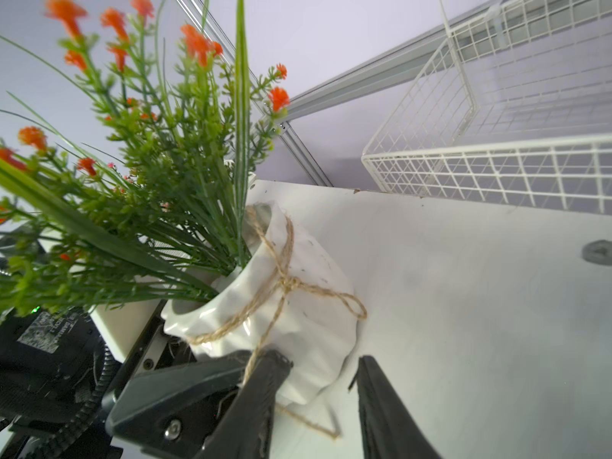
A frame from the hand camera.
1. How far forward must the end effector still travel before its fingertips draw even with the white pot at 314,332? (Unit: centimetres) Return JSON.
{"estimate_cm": 3.0}
